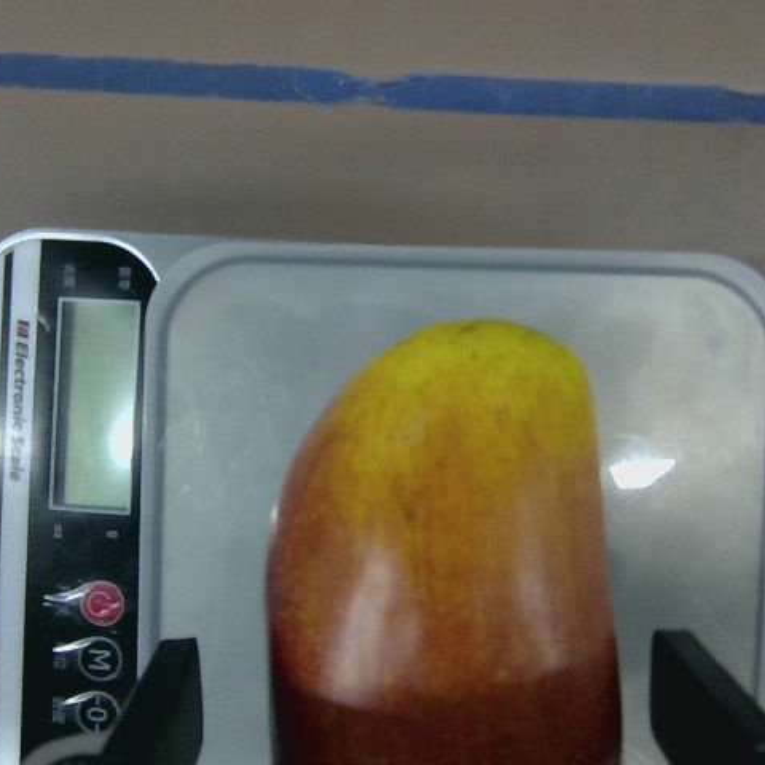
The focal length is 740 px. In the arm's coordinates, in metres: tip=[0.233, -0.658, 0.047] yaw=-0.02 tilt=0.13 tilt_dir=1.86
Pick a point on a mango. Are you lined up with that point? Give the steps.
Mango: pixel (448, 541)
Spot straight below the gripper: (420, 650)
Gap right in the picture ~ 0.004 m
Gap up in the picture ~ 0.032 m
Picture right, in the arm's axes = (cos(yaw), sin(yaw)) = (cos(-0.02), sin(-0.02)) = (1.000, -0.020)
Picture up, in the arm's axes = (-sin(yaw), cos(yaw)) = (0.020, 1.000)
Move = gap right * picture right + gap up * picture up = 0.004 * (1.000, -0.020) + 0.032 * (0.020, 1.000) = (0.005, 0.032) m
Goal = tip + move = (0.233, -0.658) + (0.005, 0.032) = (0.238, -0.626) m
Distance to move = sqrt(0.005**2 + 0.032**2) = 0.032 m
Lined up (within 0.02 m)? 0.032 >= 0.02, so no
